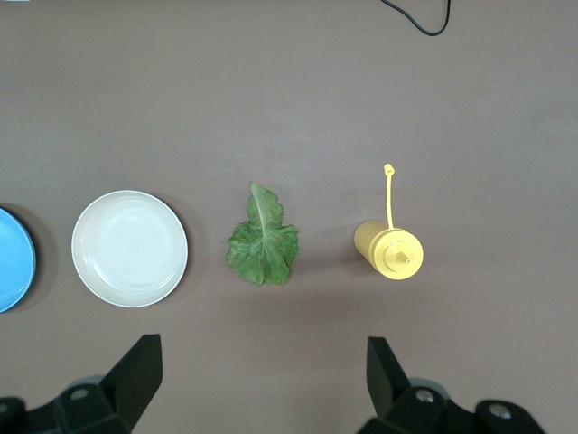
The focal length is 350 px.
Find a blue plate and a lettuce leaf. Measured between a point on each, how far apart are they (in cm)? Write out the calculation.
Blue plate: pixel (16, 249), depth ≈ 59.7 cm
Lettuce leaf: pixel (264, 246), depth ≈ 57.8 cm
Offset in the image plane ≈ 42.9 cm
Depth offset = 59.7 − 57.8 = 1.9 cm
Total distance = √(offset in the image plane² + depth offset²) = √(42.9² + 1.9²) = 42.9 cm
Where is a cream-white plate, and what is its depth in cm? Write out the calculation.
Location: (129, 239)
Edges: (87, 206), (171, 290)
Span in the image = √((171 − 87)² + (290 − 206)²) = 119 px
Actual span ≈ 19.8 cm
Depth = focal length × actual span ÷ span in the image = 350 × 19.8 ÷ 119 = 58.2 cm
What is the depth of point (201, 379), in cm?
62.1
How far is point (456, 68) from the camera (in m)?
0.566
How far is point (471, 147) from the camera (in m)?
0.575
